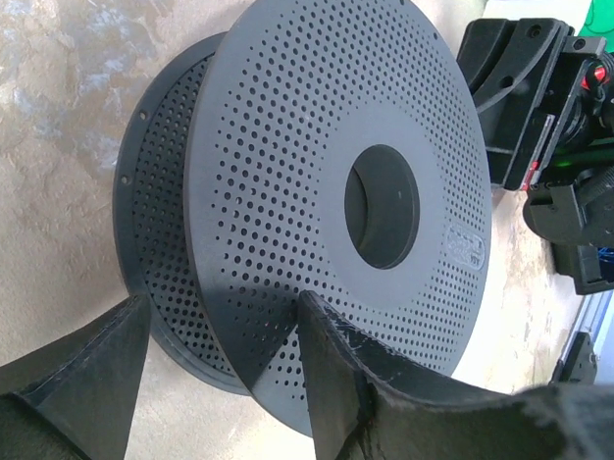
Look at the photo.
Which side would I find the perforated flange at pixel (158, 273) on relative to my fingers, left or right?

That's left.

